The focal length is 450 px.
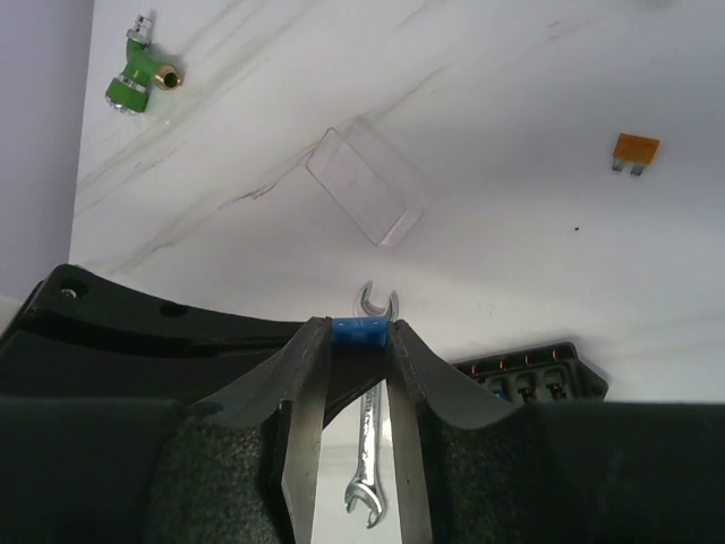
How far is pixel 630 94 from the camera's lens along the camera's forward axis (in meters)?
0.231

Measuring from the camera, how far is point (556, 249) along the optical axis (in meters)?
0.252

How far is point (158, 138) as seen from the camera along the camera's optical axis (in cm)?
50.1

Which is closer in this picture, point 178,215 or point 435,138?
point 435,138

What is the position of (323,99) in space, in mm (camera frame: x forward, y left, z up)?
(356, 34, 141)

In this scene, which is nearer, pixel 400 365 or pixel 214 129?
pixel 400 365

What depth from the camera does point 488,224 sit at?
0.904ft

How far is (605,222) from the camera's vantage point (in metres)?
0.238

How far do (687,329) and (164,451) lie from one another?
0.827 ft

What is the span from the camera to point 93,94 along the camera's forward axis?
59.8cm

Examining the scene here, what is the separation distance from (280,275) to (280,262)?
0.012 metres

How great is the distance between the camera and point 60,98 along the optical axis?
61.1 cm

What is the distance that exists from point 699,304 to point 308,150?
0.283 metres

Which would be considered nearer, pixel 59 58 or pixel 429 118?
pixel 429 118

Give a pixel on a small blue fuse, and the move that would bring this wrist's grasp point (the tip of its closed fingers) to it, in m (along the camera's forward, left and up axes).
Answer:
[359,331], offset (-0.005, -0.004, 0.000)

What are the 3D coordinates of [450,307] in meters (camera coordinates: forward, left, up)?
(0.291, -0.055, -0.021)

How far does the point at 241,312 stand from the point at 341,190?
0.508 feet

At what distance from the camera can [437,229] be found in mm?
296
